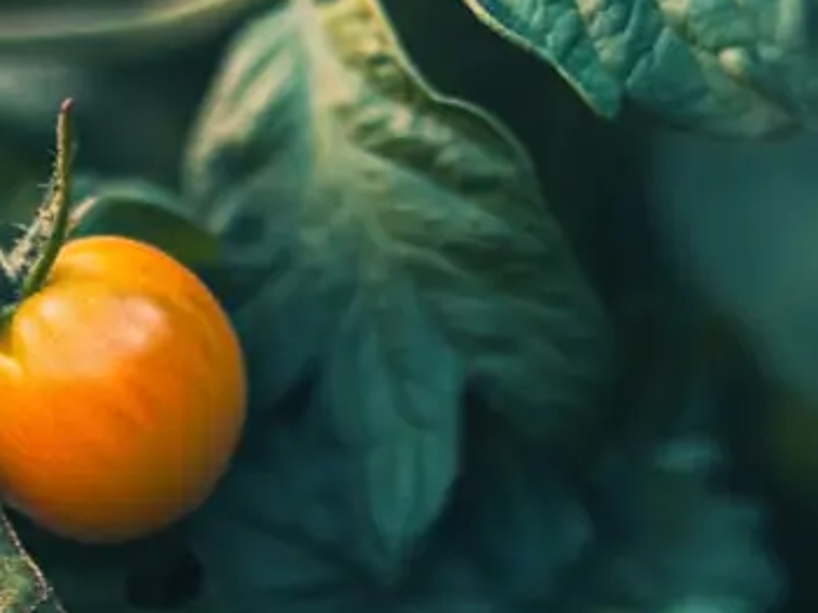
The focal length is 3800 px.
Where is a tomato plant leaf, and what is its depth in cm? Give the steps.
Position in the image: (390, 252)
Opposite edges: (276, 15), (450, 488)
Apparent span = √((450 - 276)² + (488 - 15)²) = 504 px
Real span ≈ 4.5 cm
Distance from the camera = focal length · real span / apparent span = 3800 · 4.5 / 504 = 33.9 cm
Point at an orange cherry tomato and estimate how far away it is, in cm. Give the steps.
Position in the image: (103, 395)
Opposite edges: (22, 509), (189, 271)
Apparent span = √((189 - 22)² + (509 - 271)²) = 291 px
Real span ≈ 2.4 cm
Distance from the camera = focal length · real span / apparent span = 3800 · 2.4 / 291 = 31.3 cm
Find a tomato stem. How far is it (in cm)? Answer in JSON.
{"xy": [50, 611], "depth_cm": 31.3}
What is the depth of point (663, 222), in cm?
38.8
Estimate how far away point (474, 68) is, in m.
0.359
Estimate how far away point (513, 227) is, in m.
0.331
